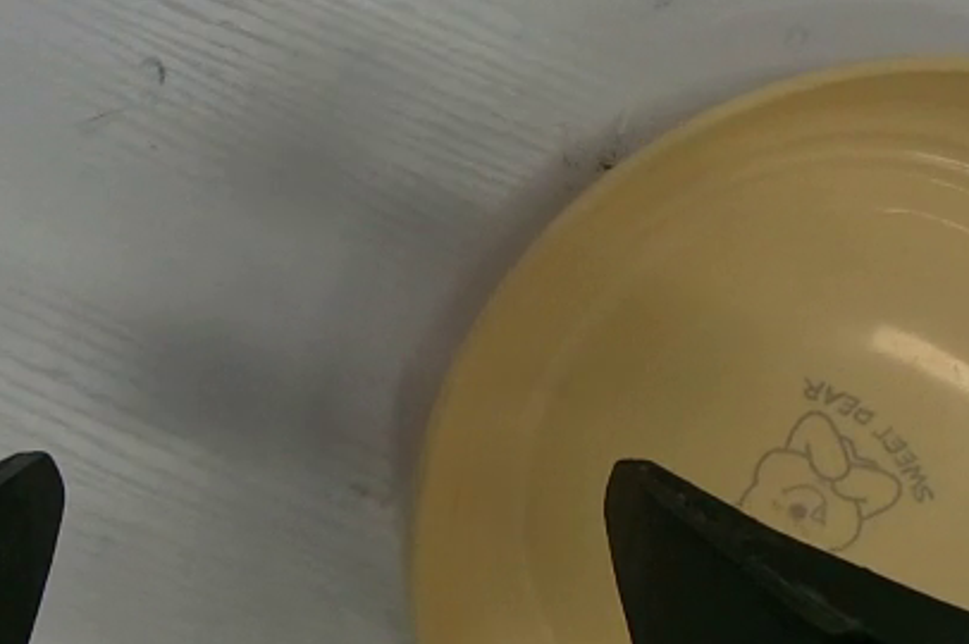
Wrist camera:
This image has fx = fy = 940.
| side offset the plate located at (846, 304) (millimetres) | 111 right |
| the plate located at (846, 304) depth estimate (millimetres) | 205 |
